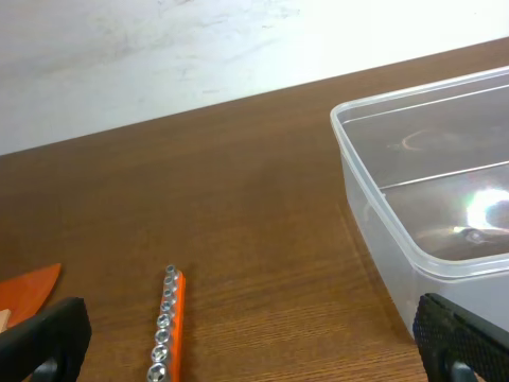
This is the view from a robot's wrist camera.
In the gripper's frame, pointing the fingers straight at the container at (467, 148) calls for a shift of 202 mm right and 33 mm down.
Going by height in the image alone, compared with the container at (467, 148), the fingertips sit lower.
